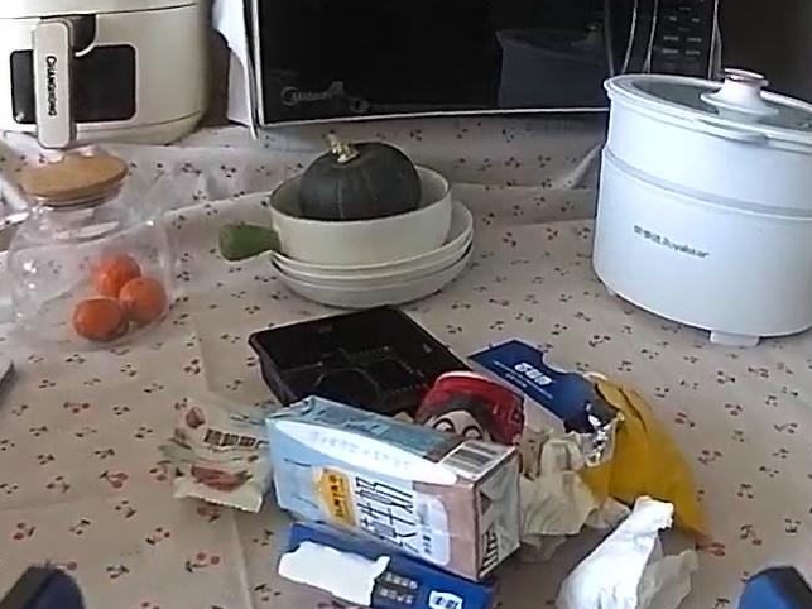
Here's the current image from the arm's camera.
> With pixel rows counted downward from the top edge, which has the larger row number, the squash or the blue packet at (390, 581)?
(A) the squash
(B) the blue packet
B
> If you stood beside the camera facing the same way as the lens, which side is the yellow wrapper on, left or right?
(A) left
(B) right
B
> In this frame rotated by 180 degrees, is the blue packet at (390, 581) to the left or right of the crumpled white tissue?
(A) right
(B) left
A
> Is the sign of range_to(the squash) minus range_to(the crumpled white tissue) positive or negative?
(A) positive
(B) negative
A
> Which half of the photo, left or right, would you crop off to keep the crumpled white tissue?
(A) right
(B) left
B
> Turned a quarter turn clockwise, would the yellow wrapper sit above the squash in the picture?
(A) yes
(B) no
B
